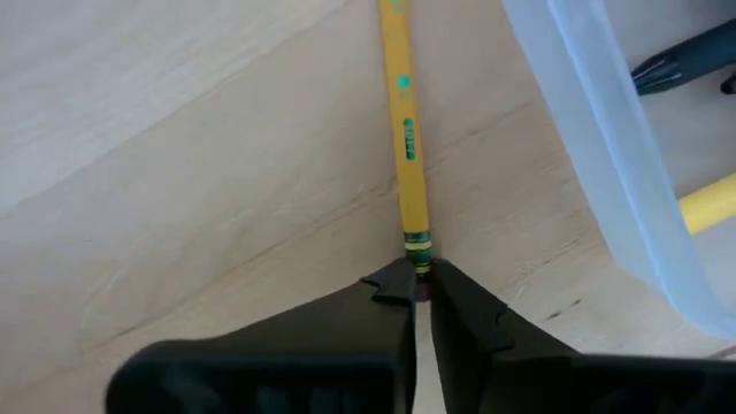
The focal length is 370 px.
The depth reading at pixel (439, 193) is 99 millimetres.
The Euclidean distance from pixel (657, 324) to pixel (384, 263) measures 79 millimetres.
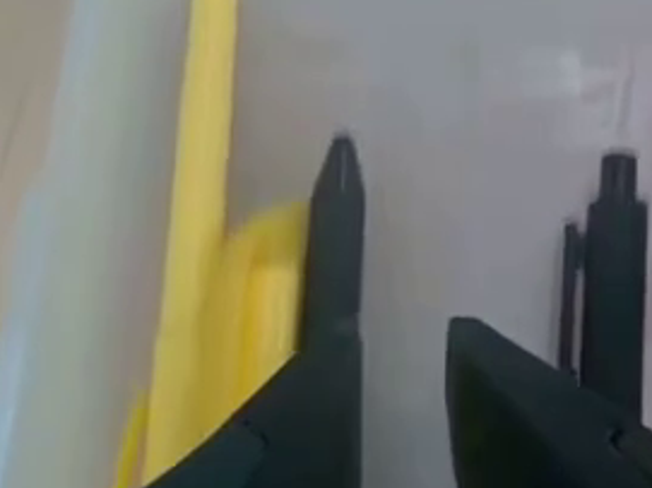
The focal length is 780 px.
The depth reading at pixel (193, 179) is 139 millimetres.
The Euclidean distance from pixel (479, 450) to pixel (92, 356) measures 78 millimetres.
